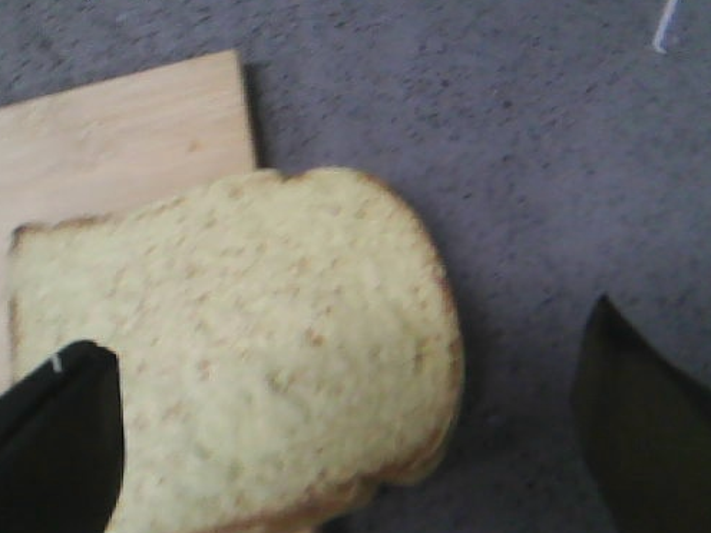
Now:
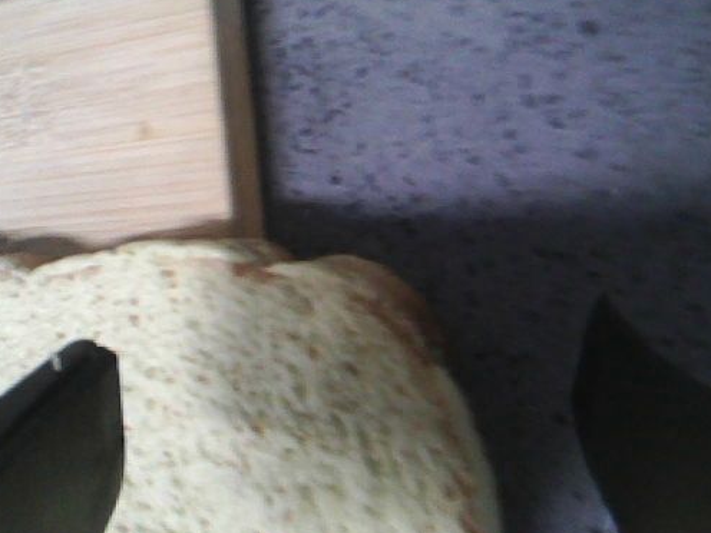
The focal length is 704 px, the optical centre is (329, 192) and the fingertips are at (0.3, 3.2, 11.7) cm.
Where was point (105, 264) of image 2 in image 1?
[188, 195]
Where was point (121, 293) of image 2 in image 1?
[200, 211]
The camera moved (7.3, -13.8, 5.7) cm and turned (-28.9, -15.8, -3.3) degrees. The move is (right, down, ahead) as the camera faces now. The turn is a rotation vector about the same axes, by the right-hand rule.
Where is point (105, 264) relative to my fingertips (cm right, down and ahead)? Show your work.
Match in image 1: (188, 195)
Lens distortion: small
Without the rotation = (188, 195) rotated by (28.9, 15.8, 3.3) degrees = (394, -195)
Shift in y = -195 - 264 = -459 px
Pixels from centre = -195 - 192 = -387 px
Depth = (focal length * move down - pixels from centre * move ahead) / shift = (704 * (-13.8) - (-387) * 5.7) / (-459) = (-9715.2 - (-2205.9)) / (-459) = -7509.3 / (-459) = 16.4 cm
Right of the camera = (x - centre x) * depth / focal length = (105 - 329) * 16.4 / 704 = -5.2 cm
Down from the camera = (y - centre y) * depth / focal length = (264 - 192) * 16.4 / 704 = 1.7 cm
From the fingertips = (right, down, depth) - fingertips = (-5.2, 1.7, 16.4) - (0.3, 3.2, 11.7) = (-5.5, -1.5, 4.7) cm
Between the fingers? no
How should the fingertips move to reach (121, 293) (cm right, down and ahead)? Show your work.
Match in image 1: (200, 211)
Lens distortion: small
Without the rotation = (200, 211) rotated by (28.9, 15.8, 3.3) degrees = (407, -175)
Shift in y = -175 - 293 = -468 px
Pixels from centre = -175 - 192 = -367 px
Depth = (focal length * move down - pixels from centre * move ahead) / shift = (704 * (-13.8) - (-367) * 5.7) / (-468) = (-9715.2 - (-2091.9)) / (-468) = -7623.3 / (-468) = 16.3 cm
Right of the camera = (x - centre x) * depth / focal length = (121 - 329) * 16.3 / 704 = -4.8 cm
Down from the camera = (y - centre y) * depth / focal length = (293 - 192) * 16.3 / 704 = 2.3 cm
From the fingertips = (right, down, depth) - fingertips = (-4.8, 2.3, 16.3) - (0.3, 3.2, 11.7) = (-5.1, -0.9, 4.6) cm
Between the fingers? no
